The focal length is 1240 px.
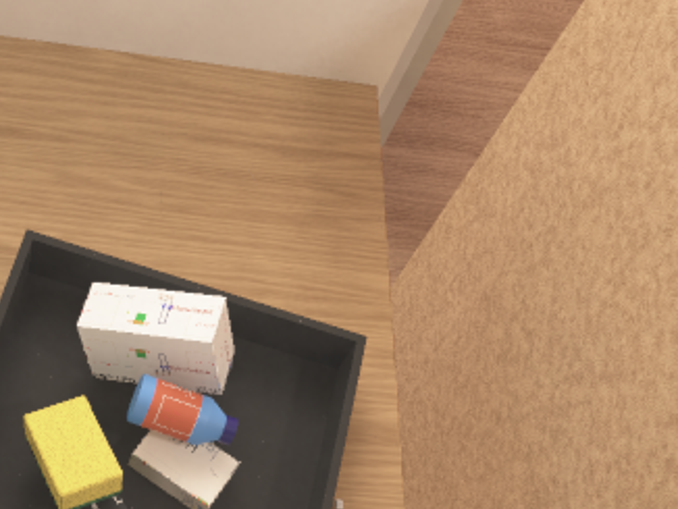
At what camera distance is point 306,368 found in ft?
4.737

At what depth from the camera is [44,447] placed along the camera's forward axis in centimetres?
121.3

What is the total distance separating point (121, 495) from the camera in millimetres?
1297

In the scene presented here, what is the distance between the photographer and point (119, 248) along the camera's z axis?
1.458 m

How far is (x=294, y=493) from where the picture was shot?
53.45 inches

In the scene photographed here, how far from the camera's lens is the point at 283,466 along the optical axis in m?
1.371

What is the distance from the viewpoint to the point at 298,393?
142.4 centimetres

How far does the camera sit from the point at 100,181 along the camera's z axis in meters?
1.499

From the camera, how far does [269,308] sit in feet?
4.549
